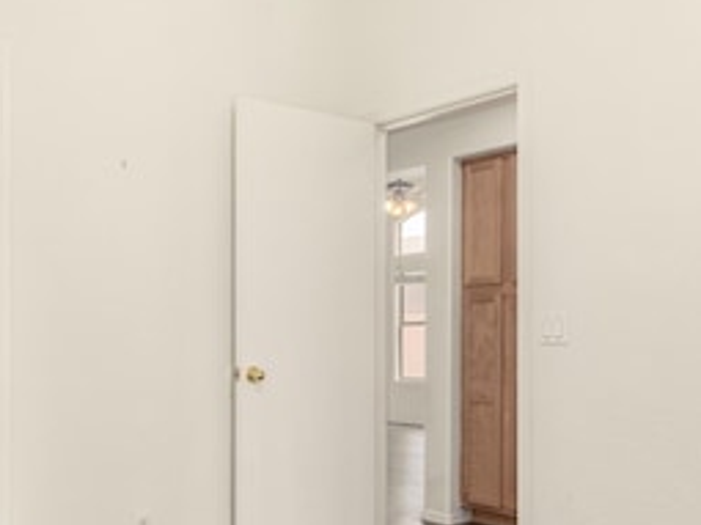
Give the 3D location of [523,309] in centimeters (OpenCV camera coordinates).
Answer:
(66, 20, 353)

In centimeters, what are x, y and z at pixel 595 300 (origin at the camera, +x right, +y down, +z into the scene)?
(87, 16, 333)

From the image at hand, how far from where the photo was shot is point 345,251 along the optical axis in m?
4.00

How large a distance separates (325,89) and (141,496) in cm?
208

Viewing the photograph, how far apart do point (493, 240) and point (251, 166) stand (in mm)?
1983

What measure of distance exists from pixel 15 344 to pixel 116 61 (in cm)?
119

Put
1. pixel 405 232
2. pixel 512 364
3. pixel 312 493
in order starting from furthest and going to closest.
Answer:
pixel 405 232, pixel 512 364, pixel 312 493

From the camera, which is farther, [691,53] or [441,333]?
[441,333]

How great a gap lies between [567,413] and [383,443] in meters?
1.04

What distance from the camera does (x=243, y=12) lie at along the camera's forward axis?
3.82 m

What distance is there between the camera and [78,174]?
3161mm

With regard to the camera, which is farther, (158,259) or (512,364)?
(512,364)

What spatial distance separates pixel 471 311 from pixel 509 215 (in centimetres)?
60

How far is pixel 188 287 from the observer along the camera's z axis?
137 inches

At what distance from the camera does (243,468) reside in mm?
3509

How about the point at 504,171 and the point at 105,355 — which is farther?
the point at 504,171

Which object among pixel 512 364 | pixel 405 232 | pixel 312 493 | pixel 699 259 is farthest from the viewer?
pixel 405 232

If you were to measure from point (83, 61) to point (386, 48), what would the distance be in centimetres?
151

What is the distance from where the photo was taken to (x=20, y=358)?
2936 mm

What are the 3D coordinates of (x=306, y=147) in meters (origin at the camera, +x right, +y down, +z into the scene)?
(-0.21, -0.50, 3.87)

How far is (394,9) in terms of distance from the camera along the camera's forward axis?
13.6 feet

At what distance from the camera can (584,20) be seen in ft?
11.3

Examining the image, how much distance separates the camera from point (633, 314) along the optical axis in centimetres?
322
